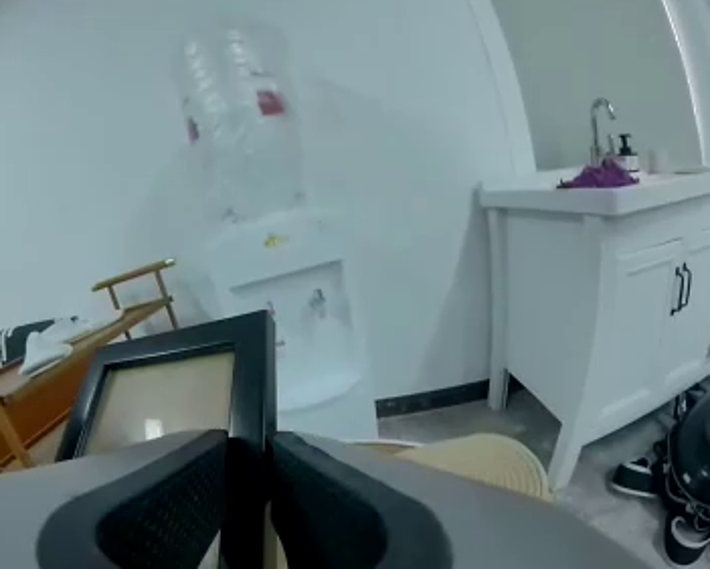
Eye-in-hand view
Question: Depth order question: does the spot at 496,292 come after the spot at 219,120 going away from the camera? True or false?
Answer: true

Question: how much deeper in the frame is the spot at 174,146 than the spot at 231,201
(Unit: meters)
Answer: approximately 0.241 meters

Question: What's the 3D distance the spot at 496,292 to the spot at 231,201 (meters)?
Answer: approximately 0.887 meters

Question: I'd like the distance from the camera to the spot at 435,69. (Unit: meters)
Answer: approximately 0.900 meters

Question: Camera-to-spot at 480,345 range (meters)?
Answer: approximately 1.142 meters

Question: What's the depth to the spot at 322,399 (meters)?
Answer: approximately 0.675 meters

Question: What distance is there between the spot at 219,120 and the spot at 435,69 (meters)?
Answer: approximately 0.733 meters

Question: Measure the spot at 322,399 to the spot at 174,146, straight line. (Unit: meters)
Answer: approximately 0.925 meters

